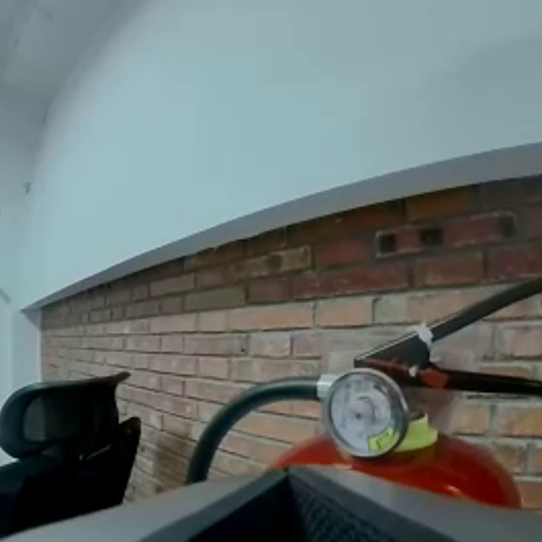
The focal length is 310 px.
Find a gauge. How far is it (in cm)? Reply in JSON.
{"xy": [365, 412], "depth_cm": 12.5}
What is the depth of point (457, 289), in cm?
45.5
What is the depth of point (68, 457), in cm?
52.5
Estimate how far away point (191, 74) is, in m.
0.671
